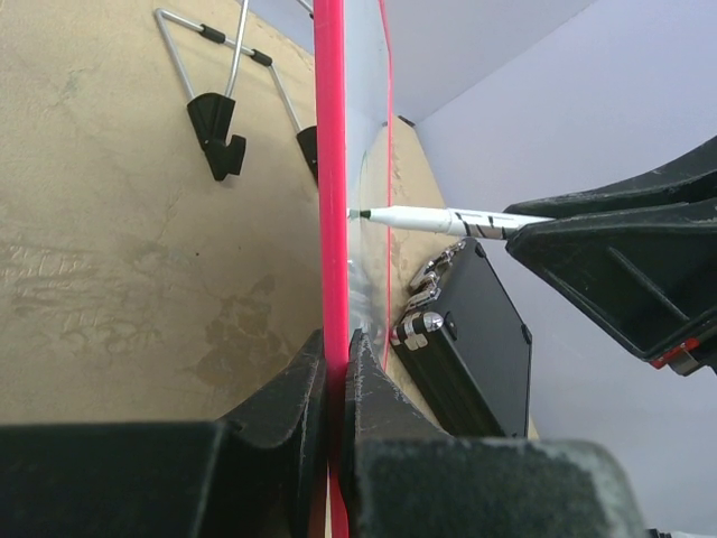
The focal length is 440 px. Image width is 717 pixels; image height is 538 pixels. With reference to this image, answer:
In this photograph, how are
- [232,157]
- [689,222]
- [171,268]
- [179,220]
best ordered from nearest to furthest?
[689,222] → [171,268] → [179,220] → [232,157]

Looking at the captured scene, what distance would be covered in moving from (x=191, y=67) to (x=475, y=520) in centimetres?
44.5

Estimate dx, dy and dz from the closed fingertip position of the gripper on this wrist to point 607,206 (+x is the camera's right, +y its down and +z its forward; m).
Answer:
(0.105, -0.051, 0.025)

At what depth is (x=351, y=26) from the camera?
0.339 ft

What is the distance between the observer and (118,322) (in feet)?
0.80

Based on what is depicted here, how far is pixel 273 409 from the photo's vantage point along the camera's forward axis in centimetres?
8.7

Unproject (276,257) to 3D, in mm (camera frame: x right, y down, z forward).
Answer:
(-77, -13, 377)

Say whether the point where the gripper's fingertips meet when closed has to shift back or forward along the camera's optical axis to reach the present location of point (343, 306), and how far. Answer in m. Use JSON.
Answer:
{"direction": "back", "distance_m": 0.038}

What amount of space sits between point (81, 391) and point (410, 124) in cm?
85.7

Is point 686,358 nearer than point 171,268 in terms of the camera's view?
Yes

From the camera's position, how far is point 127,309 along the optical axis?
9.83 inches

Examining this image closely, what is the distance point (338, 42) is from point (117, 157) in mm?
253

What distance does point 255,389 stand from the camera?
0.986 ft

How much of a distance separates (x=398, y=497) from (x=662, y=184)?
0.19 m

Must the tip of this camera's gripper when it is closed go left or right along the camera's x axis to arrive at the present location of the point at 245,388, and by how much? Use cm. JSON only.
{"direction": "left", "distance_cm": 7.3}

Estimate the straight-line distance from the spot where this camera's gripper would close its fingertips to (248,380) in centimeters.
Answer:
17.4

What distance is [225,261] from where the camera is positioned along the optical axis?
32.7cm

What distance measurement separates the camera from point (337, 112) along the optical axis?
9.7cm

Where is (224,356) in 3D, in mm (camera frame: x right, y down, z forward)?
(-94, 56, 291)

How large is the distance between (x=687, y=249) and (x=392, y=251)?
16.43 inches

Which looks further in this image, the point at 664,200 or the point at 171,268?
the point at 171,268

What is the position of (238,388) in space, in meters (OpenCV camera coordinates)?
(-0.085, 0.077, 0.290)

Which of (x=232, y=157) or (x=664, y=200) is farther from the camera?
(x=232, y=157)

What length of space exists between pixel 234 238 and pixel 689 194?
29.0 cm

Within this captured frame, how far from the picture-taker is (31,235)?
226mm

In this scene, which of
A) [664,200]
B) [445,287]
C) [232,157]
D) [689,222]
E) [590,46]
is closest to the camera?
[689,222]

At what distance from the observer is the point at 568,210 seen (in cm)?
17.3
